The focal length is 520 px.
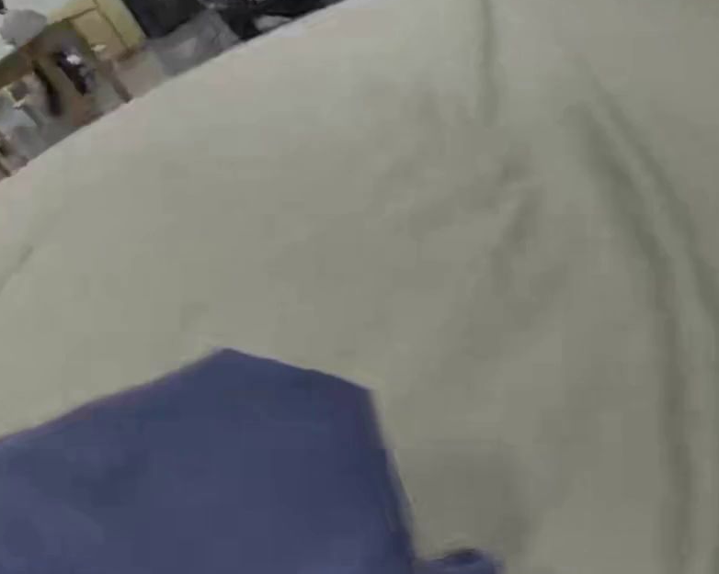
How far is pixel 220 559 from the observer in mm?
126

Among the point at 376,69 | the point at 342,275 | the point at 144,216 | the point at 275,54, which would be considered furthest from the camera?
the point at 275,54

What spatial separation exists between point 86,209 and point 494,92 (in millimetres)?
385

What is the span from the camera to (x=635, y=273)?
7.19 inches

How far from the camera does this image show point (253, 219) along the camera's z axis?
0.309 meters

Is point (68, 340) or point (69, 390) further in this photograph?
point (68, 340)

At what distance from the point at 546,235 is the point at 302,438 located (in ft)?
0.427

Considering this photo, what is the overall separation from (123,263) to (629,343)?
304 millimetres

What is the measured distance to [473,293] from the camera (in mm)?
200

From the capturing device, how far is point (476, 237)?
0.741 feet

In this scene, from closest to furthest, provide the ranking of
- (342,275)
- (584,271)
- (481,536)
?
(481,536) < (584,271) < (342,275)

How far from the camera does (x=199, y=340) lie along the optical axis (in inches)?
9.18

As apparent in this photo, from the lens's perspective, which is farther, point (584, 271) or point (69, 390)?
point (69, 390)

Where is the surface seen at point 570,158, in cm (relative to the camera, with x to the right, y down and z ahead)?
(10.7, -6.6, 25.2)

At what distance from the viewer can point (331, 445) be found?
0.502 feet

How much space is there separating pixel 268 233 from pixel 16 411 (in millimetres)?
176

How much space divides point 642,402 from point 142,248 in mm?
310

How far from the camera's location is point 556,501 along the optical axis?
0.130 metres

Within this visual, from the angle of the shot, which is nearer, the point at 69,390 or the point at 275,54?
the point at 69,390

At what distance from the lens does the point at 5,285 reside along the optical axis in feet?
1.339

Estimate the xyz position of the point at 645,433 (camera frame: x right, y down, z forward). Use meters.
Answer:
(0.085, 0.037, 0.136)

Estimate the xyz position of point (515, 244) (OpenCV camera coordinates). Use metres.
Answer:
(0.065, -0.019, 0.215)

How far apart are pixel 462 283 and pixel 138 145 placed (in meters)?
0.510
